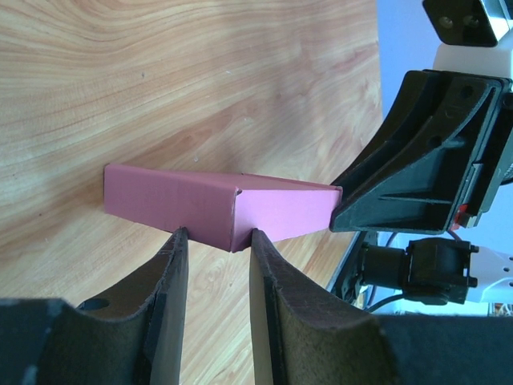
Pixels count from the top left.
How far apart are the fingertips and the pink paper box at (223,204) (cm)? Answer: 2.1 centimetres.
